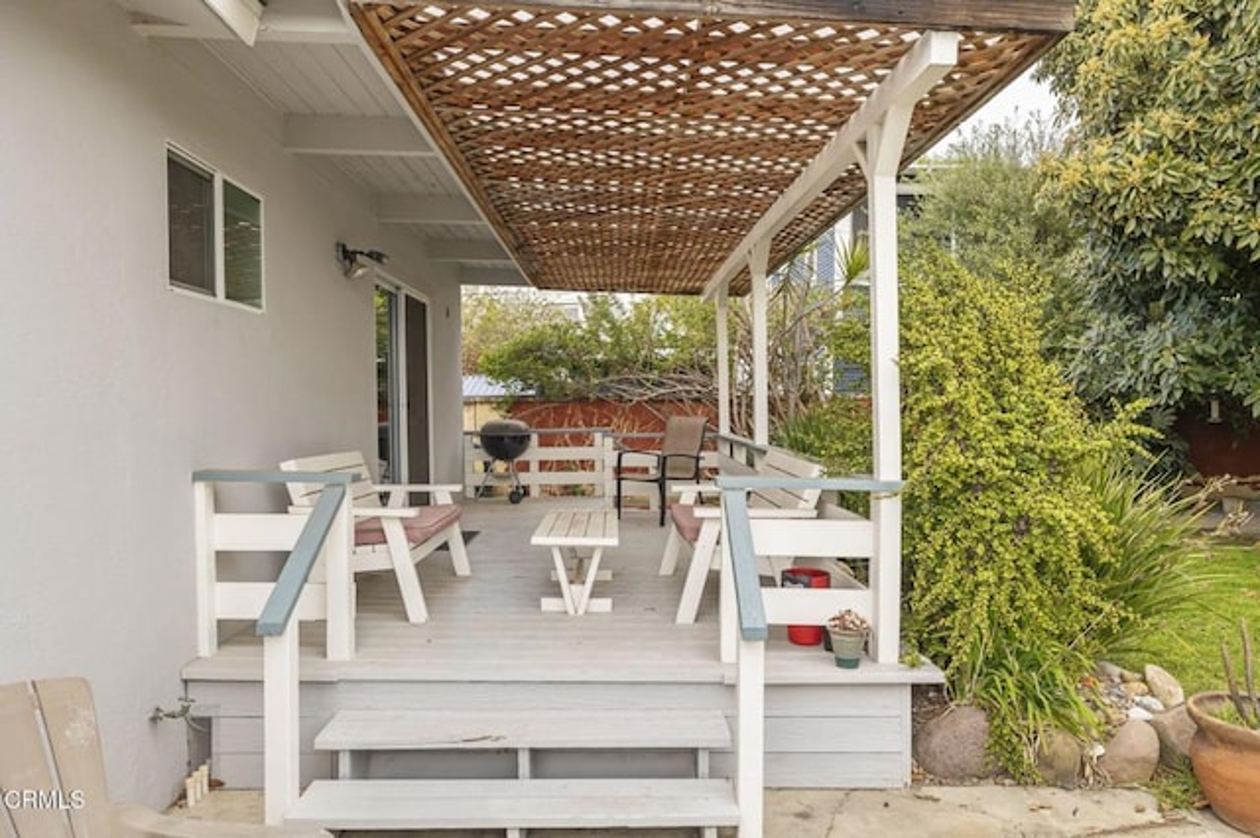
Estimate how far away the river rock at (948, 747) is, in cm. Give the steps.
Opposite edges: (913, 742), (990, 742)
Actual span ≈ 29.7 cm
Apparent span = 990 − 913 = 77 px
Focal length ≈ 810 px
Distance from the camera = focal length × actual span / apparent span = 810 × 29.7 / 77 = 312.4 cm
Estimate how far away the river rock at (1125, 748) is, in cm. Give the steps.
Opposite edges: (1129, 719), (1129, 785)
Actual span ≈ 25.3 cm
Apparent span = 785 − 719 = 66 px
Distance from the camera = focal length × actual span / apparent span = 810 × 25.3 / 66 = 310.5 cm
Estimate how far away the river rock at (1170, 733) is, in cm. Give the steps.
Opposite edges: (1168, 708), (1184, 770)
Actual span ≈ 25.2 cm
Apparent span = √((1184 − 1168)² + (770 − 708)²) = 64 px
Distance from the camera = focal length × actual span / apparent span = 810 × 25.2 / 64 = 318.9 cm
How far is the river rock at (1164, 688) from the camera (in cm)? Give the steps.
Opposite edges: (1144, 665), (1181, 704)
Actual span ≈ 23.6 cm
Apparent span = √((1181 − 1144)² + (704 − 665)²) = 54 px
Distance from the camera = focal length × actual span / apparent span = 810 × 23.6 / 54 = 354.0 cm
